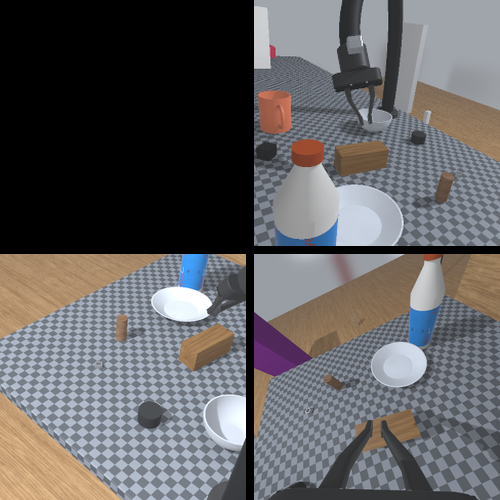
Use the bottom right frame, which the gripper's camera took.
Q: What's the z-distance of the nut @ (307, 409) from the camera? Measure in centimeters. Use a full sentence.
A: Seen from the camera, the nut @ (307, 409) lies at a depth of 30.8 centimeters.
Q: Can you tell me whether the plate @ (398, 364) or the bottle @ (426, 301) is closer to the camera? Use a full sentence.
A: Of the plate @ (398, 364) and the bottle @ (426, 301), the one in front from the camera's view is the bottle.
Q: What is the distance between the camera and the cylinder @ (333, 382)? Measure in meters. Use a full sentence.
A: The distance between the lens and the cylinder @ (333, 382) is 0.280 meters.
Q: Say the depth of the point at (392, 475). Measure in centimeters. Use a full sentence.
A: From the viewpoint of this photo, the point at (392, 475) is 19.8 centimeters away.
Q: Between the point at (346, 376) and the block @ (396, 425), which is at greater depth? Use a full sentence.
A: Depth comparison of the point at (346, 376) and the block @ (396, 425): the farther is the point at (346, 376).
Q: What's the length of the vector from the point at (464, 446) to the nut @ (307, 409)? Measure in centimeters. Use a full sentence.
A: Between the point at (464, 446) and the nut @ (307, 409), the distance is 39.9 centimeters.
